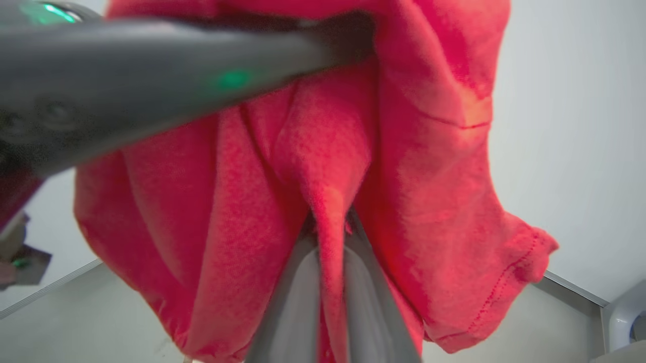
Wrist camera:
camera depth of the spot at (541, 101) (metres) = 0.445
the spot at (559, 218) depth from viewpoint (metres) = 0.502
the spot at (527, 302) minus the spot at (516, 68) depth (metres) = 0.137
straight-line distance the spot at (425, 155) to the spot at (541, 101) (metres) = 0.542
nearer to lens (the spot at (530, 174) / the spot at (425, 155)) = spot at (425, 155)
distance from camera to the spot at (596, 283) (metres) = 0.504
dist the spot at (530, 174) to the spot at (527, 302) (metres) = 0.327
